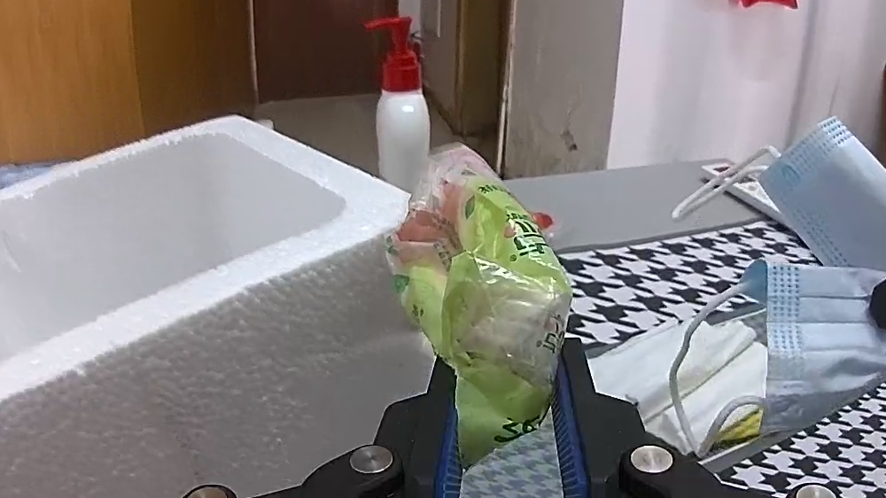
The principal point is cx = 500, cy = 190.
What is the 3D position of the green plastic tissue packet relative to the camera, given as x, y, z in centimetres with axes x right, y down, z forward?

(-0.5, 1.4, 10.7)

